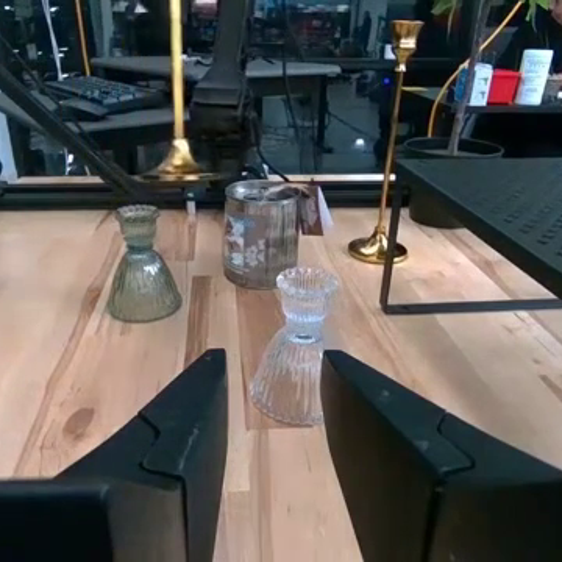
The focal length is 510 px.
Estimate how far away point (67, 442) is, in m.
0.320
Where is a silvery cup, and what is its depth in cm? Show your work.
Pixel: (261, 234)
Opposite edges: (259, 289), (263, 180)
Size in pixels = sqrt((263 - 259)^2 + (289 - 180)^2) = 109 px
True size: about 11.0 cm
Distance = focal length * true size / size in pixels = 510 * 11.0 / 109 = 51.5 cm
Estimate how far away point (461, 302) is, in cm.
48.8
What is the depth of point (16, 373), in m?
0.383
